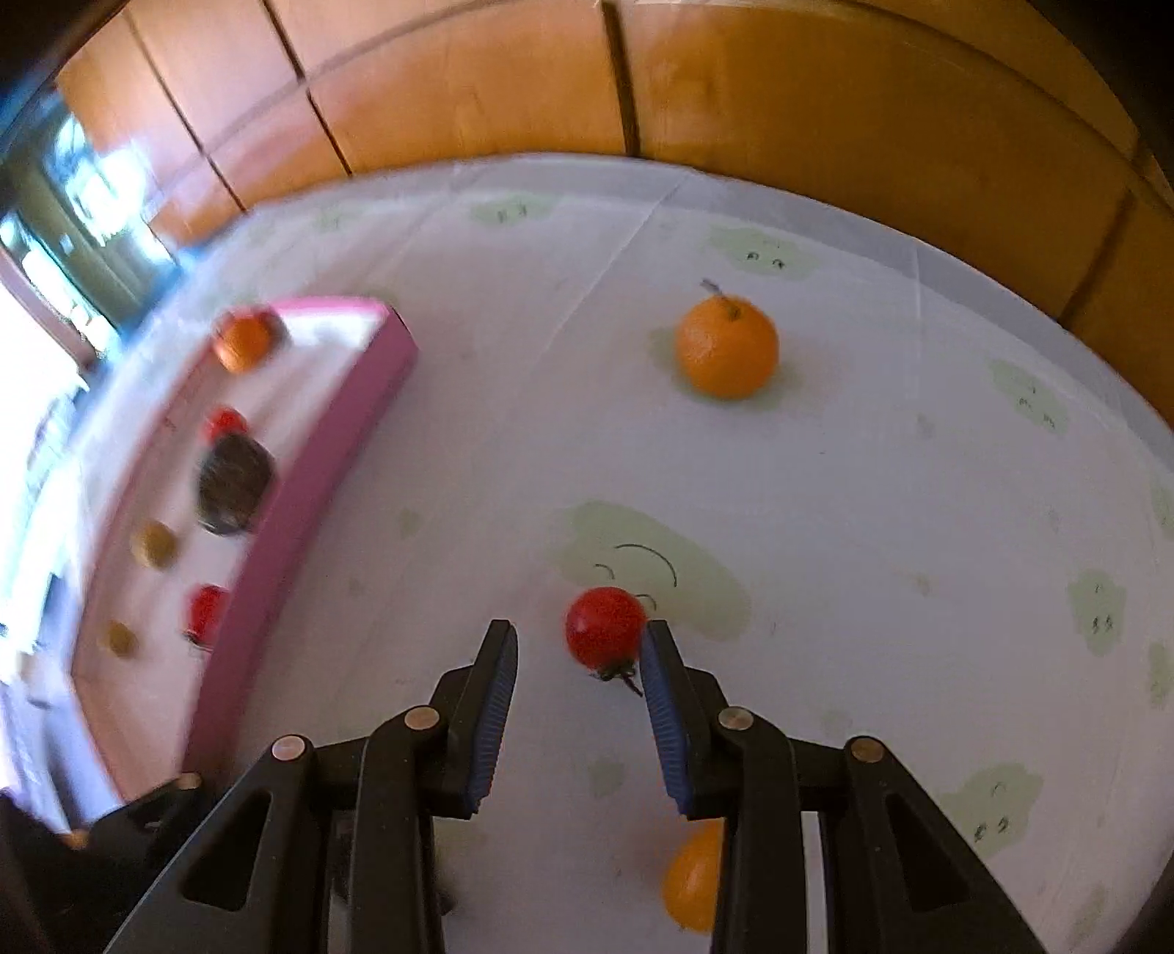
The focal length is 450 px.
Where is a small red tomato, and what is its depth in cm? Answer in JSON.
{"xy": [605, 621], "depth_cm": 12.5}
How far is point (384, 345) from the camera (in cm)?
17.7
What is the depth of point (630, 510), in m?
0.16
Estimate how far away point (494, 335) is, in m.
0.20
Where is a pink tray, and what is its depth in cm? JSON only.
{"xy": [315, 379], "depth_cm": 20.9}
